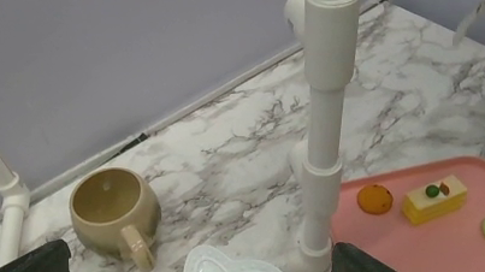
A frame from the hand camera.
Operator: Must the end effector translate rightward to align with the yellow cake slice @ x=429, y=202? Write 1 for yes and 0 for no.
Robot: 1
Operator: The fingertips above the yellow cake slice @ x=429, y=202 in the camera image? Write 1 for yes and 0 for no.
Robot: 0
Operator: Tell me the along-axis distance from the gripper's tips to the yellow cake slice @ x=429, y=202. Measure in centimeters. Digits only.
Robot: 24.8
